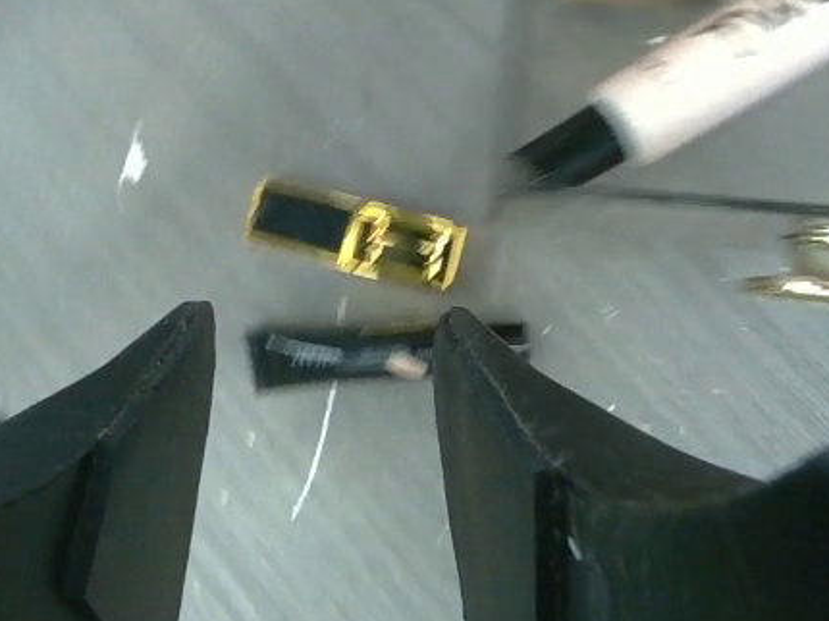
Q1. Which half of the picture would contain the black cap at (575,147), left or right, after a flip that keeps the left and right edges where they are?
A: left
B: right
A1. B: right

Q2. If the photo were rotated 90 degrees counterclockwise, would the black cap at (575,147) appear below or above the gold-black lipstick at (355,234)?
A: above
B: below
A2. A: above

